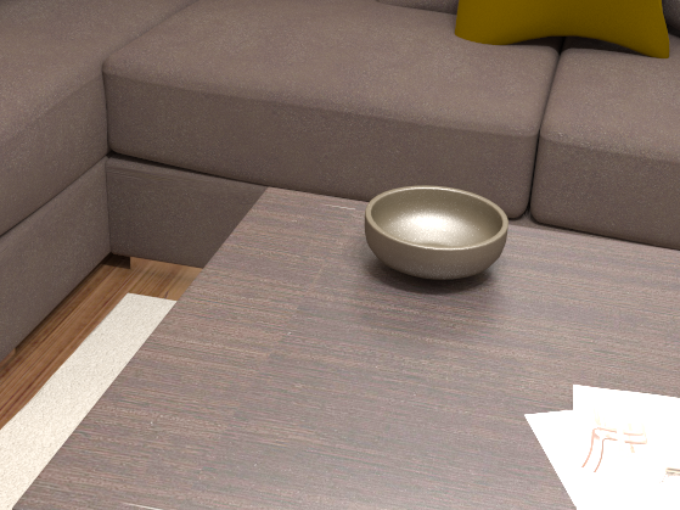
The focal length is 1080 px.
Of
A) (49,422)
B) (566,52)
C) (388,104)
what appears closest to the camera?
(49,422)

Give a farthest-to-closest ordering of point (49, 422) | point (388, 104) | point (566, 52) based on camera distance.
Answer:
point (566, 52), point (388, 104), point (49, 422)

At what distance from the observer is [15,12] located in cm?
263

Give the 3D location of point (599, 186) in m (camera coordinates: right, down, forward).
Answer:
(0.56, -0.15, 2.30)

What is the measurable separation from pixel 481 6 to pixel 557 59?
26cm

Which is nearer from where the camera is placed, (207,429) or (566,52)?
(207,429)

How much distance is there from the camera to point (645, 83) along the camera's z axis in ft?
8.17

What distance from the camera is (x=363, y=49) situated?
255 centimetres

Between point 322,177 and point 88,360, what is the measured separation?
2.12 feet

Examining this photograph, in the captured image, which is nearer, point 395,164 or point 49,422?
point 49,422

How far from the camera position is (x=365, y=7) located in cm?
291

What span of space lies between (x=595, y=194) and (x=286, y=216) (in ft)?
2.70

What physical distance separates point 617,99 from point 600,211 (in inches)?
10.9

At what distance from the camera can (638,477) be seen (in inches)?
48.0

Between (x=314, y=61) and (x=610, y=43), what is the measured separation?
0.85 metres

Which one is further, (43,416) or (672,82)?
(672,82)

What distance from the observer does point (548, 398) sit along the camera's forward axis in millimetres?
1364

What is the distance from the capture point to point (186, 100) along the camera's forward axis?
2457 mm

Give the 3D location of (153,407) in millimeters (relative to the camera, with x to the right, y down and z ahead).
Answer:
(-222, 183, 1323)

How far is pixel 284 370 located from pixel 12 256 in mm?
1047

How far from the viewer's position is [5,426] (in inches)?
85.4

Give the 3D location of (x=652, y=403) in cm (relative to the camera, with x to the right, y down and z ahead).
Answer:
(40, 19, 135)

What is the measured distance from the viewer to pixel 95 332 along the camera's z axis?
8.14ft
